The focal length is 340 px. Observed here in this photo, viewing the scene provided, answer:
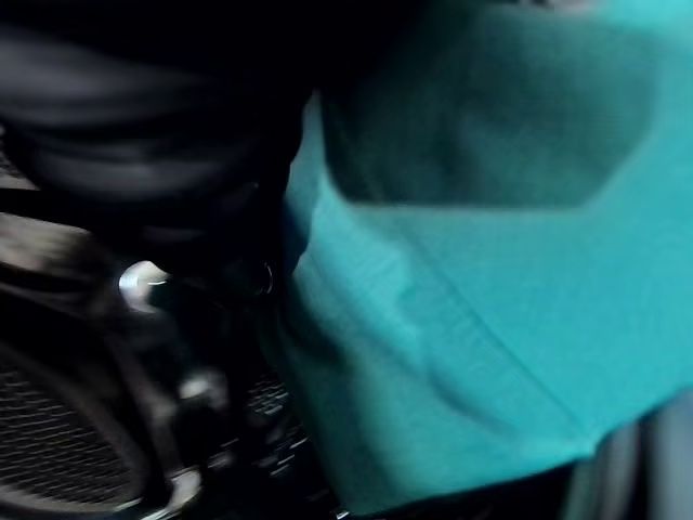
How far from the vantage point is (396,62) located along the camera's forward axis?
0.230 feet

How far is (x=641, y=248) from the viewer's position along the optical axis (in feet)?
0.249

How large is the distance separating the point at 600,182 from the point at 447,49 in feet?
0.143

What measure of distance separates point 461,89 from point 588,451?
0.074m

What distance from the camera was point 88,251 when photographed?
0.431ft

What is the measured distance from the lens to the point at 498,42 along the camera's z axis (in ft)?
0.235

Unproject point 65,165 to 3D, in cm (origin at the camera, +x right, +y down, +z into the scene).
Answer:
(-4.7, -2.0, 6.1)

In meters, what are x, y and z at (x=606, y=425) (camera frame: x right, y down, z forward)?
(0.053, 0.028, 0.066)

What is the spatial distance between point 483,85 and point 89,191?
76mm

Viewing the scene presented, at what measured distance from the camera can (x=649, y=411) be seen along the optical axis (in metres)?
0.069

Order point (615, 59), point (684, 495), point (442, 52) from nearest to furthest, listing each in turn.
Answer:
point (615, 59) → point (442, 52) → point (684, 495)

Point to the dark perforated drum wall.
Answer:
(66, 432)

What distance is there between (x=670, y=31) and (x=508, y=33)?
1.21 inches

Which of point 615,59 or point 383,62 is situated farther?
point 383,62

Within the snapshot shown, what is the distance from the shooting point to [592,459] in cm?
8.7

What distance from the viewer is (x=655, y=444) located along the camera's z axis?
8.8 centimetres

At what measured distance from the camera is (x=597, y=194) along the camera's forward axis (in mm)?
75

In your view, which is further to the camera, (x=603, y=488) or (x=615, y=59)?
(x=603, y=488)

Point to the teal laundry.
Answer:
(486, 302)
